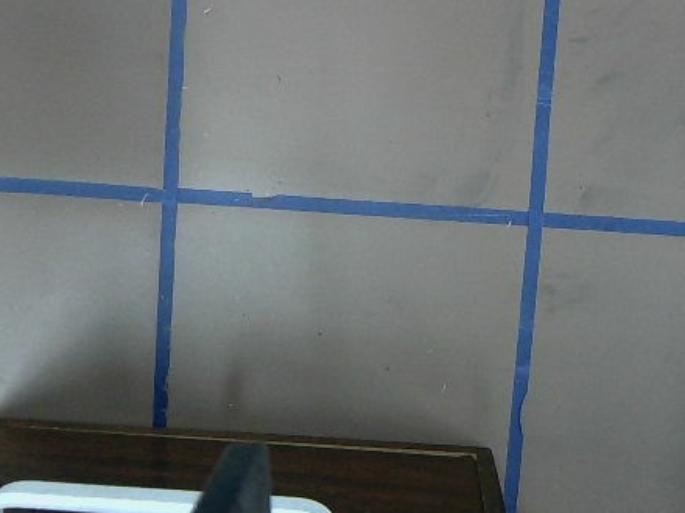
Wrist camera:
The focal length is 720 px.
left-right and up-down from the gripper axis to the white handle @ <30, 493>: left: 199 mm and down: 99 mm
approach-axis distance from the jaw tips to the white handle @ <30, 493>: 166 mm
